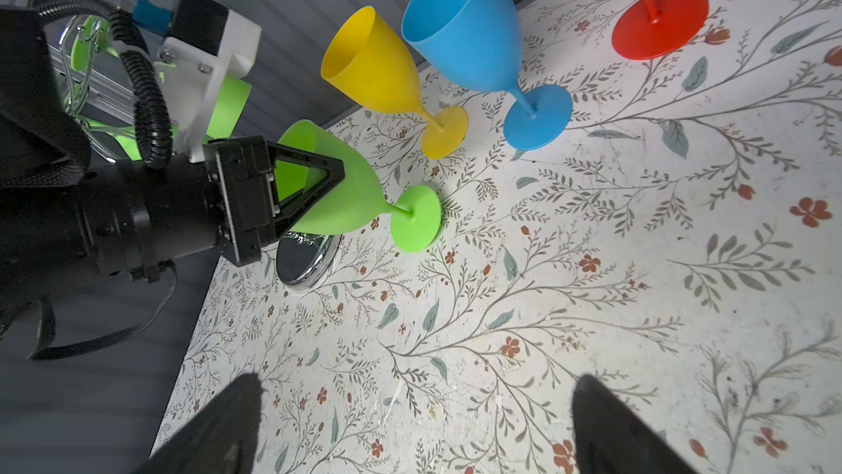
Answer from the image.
- Based on this camera view, which vertical direction (down or up) decreases the gripper's distance from the yellow plastic goblet @ x=368, y=66?
A: up B: down
- A: up
- What lateral direction should the gripper take to approach the blue plastic goblet @ x=460, y=22?
A: left B: right
- B: right
- Must the gripper travel right to line up horizontally with the yellow plastic goblet @ x=368, y=66, which stays where it is?
A: No B: Yes
- A: No
- Looking at this image, if the gripper moves 20 cm forward, will the fingertips stop short of the yellow plastic goblet @ x=368, y=66?
A: No B: Yes
- B: Yes
